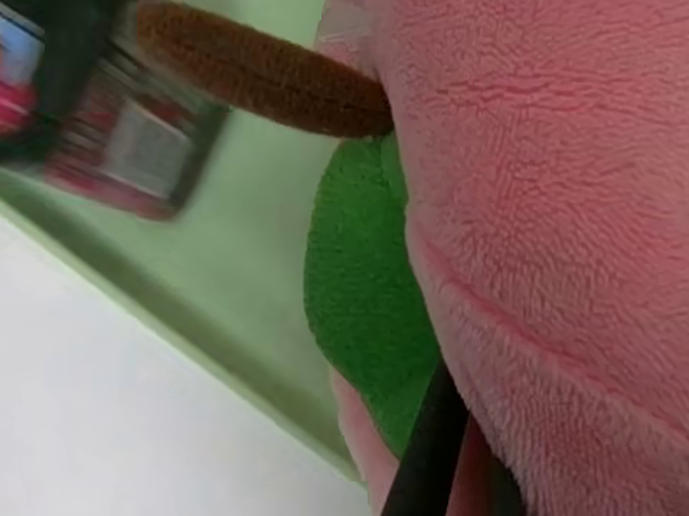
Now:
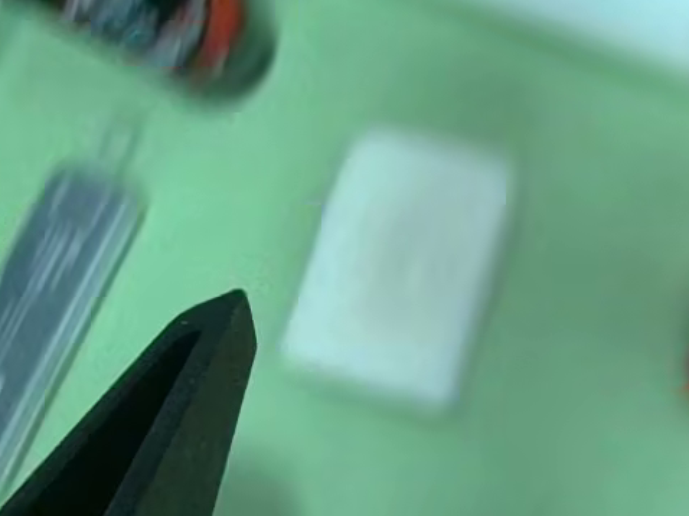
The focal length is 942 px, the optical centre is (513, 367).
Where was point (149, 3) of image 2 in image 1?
out of view
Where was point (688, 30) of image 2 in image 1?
out of view
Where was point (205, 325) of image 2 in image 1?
on the gripper
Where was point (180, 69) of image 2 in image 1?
out of view
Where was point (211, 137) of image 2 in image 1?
out of view
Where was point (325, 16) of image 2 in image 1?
out of view
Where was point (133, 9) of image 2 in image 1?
out of view
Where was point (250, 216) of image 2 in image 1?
out of view
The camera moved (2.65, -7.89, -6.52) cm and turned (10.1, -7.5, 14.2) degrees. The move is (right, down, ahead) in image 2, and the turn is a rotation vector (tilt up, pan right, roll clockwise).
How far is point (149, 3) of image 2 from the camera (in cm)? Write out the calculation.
Same point in image 1: out of view, so can't triangulate
Depth ≈ 29.2 cm
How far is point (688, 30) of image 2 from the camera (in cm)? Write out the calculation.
Same point in image 1: out of view, so can't triangulate
Depth ≈ 33.6 cm
